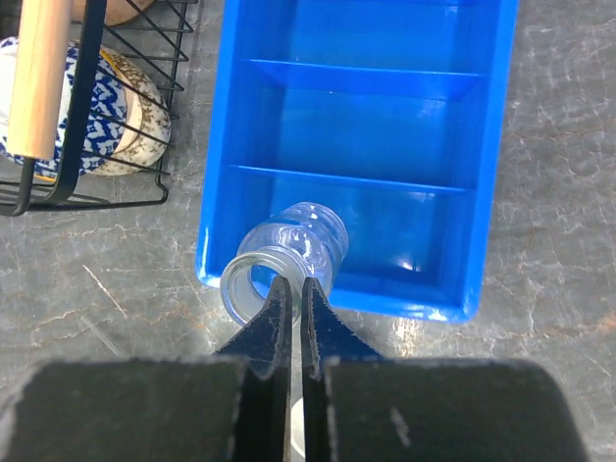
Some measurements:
Q: So how far away from us is pixel [372, 142] in this picture? In cm, please.
A: 33.9 cm.
Q: What depth would a depth sensor at the camera report for pixel [42, 94]? In cm, please.
A: 16.9 cm.
Q: Is pixel [596, 251] less than 60 cm out from the lens? Yes or no?
A: Yes.
Q: what is distance of pixel [199, 197] to the camera
In cm, please.
A: 36.6 cm.
Q: Depth of pixel [393, 85] from the viewer? In cm, please.
A: 30.6 cm.
Q: How much distance separates the camera from pixel [304, 152]? In cm, please.
A: 34.7 cm.
